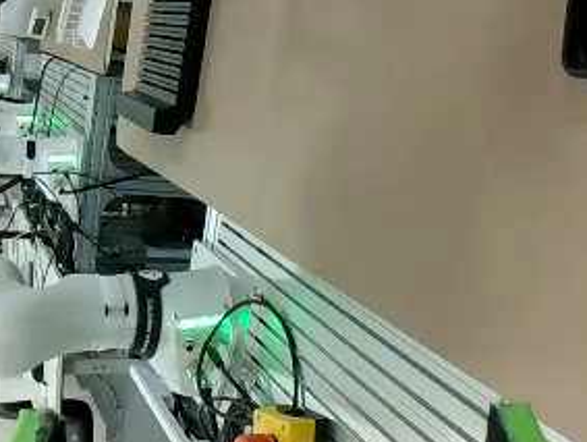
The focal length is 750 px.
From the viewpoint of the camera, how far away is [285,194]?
2.185 ft

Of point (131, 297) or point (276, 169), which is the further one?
point (131, 297)

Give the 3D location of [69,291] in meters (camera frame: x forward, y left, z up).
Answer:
(0.985, 0.306, -0.097)

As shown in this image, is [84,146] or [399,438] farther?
[84,146]

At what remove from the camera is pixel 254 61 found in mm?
735

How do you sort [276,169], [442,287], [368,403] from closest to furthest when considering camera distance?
1. [442,287]
2. [276,169]
3. [368,403]

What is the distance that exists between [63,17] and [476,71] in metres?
1.991

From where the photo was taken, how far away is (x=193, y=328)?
1.039m

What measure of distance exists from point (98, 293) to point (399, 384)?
46.2cm

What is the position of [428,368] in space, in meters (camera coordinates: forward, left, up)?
(0.703, -0.131, -0.142)

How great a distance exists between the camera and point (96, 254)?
6.785 ft

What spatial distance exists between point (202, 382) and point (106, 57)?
1166mm

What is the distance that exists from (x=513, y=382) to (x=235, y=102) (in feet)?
1.507

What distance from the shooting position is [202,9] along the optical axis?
844mm

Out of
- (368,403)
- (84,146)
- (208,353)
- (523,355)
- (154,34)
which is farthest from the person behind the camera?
(84,146)

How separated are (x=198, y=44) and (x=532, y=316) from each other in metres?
0.575

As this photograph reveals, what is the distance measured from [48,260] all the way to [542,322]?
6.731ft

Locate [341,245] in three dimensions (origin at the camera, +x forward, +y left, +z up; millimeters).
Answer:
(581, -37, -19)

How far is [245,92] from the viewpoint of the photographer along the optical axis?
75.2cm

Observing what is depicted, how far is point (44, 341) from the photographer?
37.51 inches

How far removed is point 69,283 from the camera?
1.000 m

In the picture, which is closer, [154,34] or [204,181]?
[204,181]

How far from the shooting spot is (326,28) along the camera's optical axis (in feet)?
2.022
